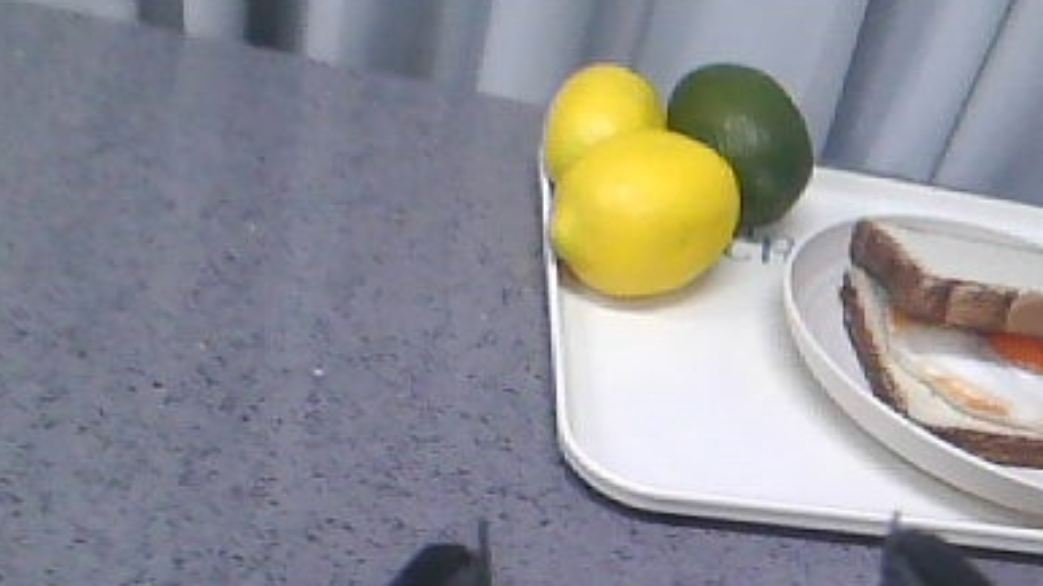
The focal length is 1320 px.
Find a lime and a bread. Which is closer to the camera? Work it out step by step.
Lime: at (741, 130), depth ≈ 57.7 cm
Bread: at (1036, 293), depth ≈ 50.1 cm
Comparison: 50.1 < 57.7
Answer: bread
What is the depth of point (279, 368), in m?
0.450
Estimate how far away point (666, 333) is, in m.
0.526
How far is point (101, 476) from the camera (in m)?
0.388
